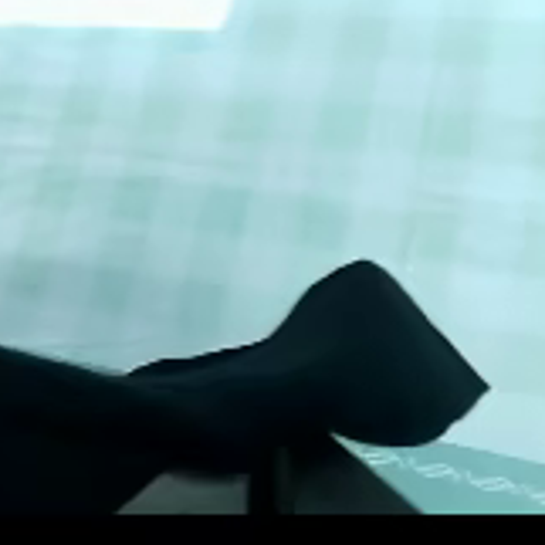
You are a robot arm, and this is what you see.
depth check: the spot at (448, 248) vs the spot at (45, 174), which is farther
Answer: The spot at (45, 174).
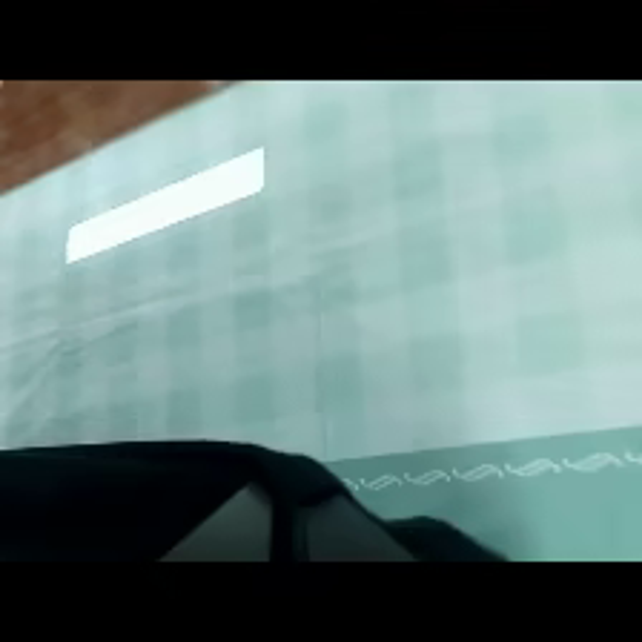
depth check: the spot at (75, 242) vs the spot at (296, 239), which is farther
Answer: The spot at (75, 242).
